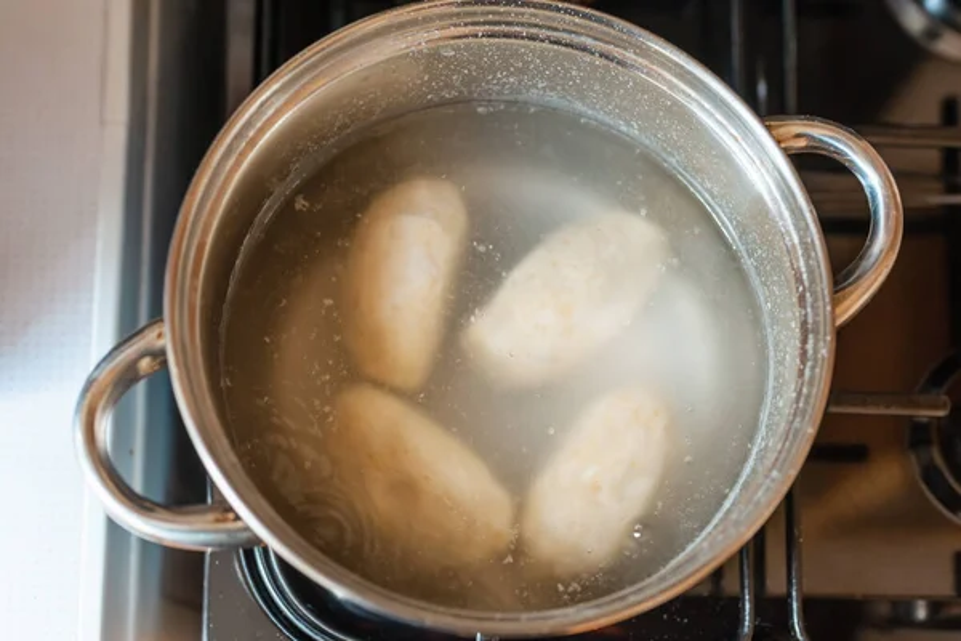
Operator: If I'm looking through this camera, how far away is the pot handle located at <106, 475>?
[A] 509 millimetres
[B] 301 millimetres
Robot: [A]
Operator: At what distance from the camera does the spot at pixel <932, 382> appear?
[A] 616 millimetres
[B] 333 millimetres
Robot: [A]
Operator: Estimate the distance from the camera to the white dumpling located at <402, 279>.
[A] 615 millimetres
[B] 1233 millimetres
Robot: [A]
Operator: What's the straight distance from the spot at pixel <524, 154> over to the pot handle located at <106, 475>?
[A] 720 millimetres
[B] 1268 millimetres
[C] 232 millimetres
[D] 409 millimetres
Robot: [C]
